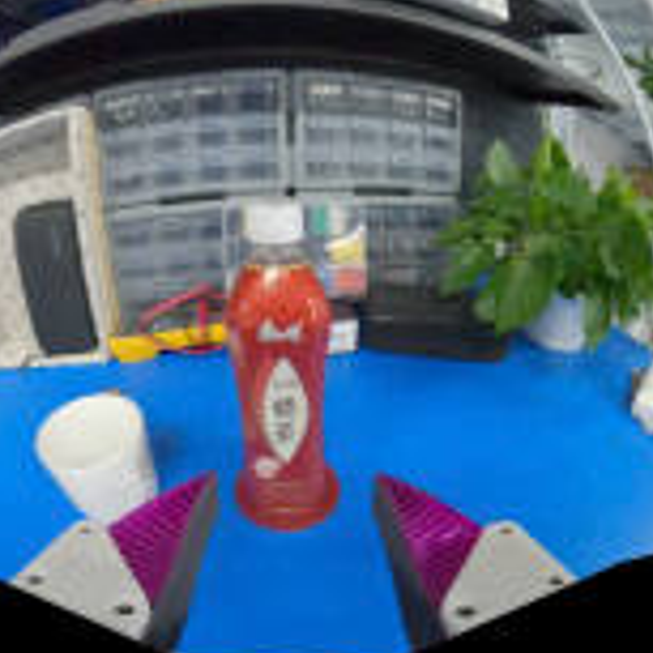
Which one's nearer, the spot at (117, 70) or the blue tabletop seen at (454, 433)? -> blue tabletop seen at (454, 433)
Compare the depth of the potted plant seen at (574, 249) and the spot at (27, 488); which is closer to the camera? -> spot at (27, 488)
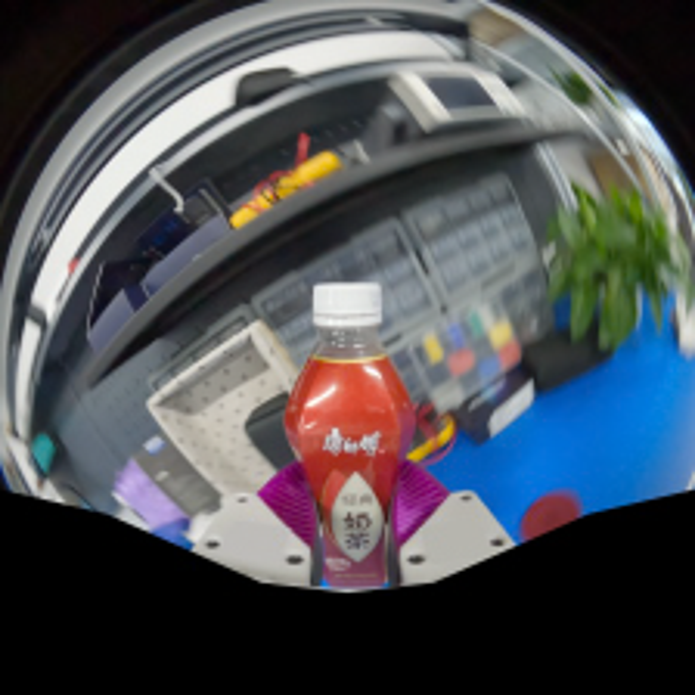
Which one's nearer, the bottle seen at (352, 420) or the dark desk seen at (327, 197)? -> bottle
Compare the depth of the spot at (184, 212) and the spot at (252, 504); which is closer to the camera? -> spot at (252, 504)
